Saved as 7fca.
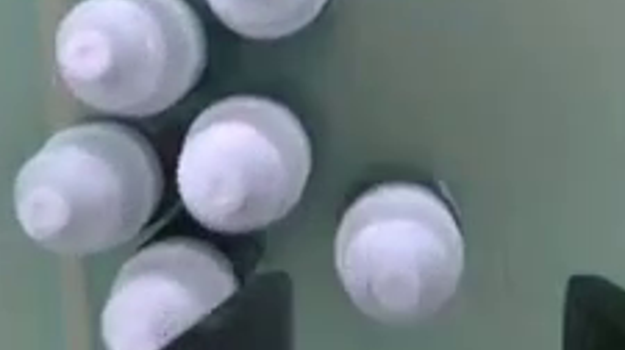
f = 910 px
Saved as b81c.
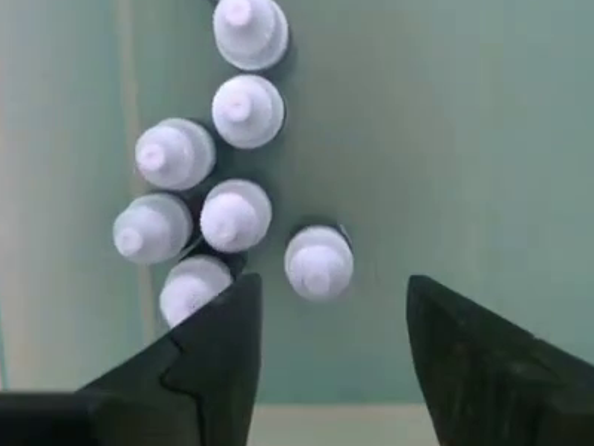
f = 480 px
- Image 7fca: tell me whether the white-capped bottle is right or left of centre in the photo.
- Left
